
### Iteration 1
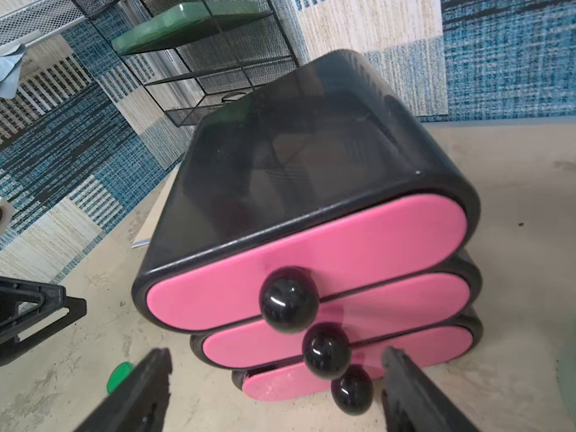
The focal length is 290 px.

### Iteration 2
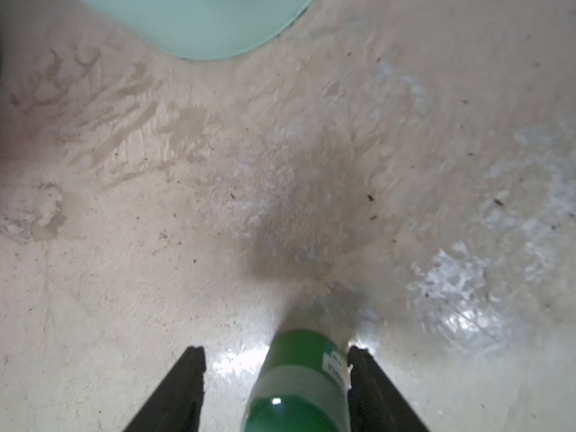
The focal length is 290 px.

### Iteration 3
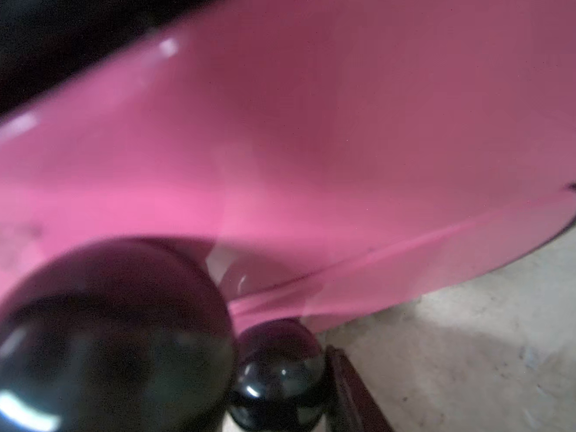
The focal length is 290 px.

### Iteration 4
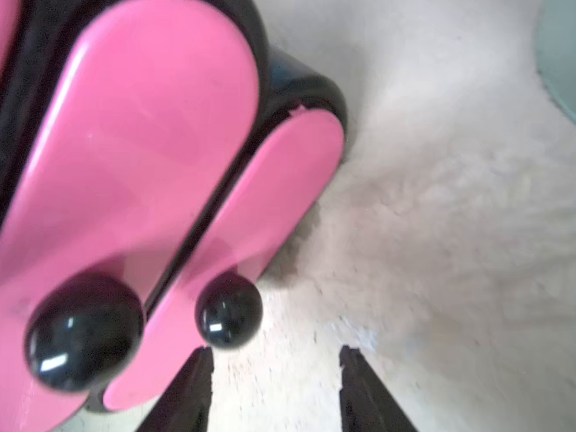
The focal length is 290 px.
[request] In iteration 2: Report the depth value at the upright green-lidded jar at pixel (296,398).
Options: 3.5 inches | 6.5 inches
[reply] 3.5 inches
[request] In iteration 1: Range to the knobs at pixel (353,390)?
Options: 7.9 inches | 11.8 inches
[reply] 7.9 inches
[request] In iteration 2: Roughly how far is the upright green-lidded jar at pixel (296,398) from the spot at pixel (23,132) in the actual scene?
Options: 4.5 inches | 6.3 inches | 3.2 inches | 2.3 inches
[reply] 6.3 inches
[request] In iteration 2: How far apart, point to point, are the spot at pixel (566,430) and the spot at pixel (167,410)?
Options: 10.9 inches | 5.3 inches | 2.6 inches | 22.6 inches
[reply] 5.3 inches
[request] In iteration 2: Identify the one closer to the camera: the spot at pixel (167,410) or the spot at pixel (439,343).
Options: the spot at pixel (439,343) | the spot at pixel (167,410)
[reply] the spot at pixel (167,410)
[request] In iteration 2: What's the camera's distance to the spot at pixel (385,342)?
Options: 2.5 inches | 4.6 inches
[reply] 4.6 inches
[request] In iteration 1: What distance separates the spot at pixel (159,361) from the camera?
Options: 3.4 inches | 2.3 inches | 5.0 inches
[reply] 3.4 inches
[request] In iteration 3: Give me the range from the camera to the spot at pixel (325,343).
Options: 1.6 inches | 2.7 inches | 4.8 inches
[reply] 4.8 inches
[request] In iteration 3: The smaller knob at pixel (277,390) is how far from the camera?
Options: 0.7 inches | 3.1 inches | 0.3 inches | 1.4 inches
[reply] 3.1 inches
